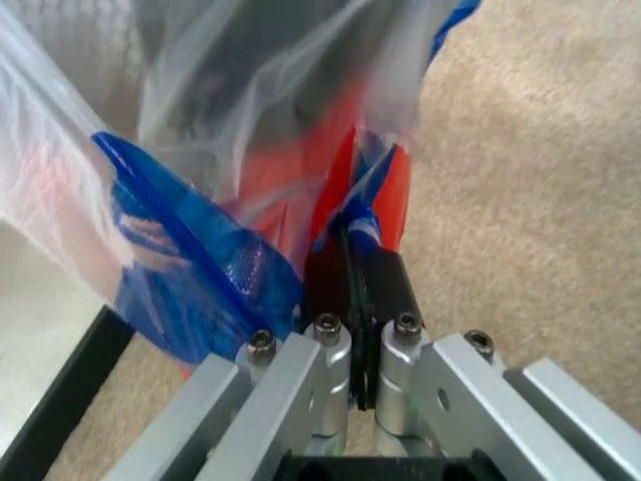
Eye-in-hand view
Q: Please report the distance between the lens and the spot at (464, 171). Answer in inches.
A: 15.1in
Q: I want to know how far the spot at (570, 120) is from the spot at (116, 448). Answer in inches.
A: 23.2in
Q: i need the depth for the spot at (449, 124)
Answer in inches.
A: 16.9in
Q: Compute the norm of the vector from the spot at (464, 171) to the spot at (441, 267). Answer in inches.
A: 4.2in
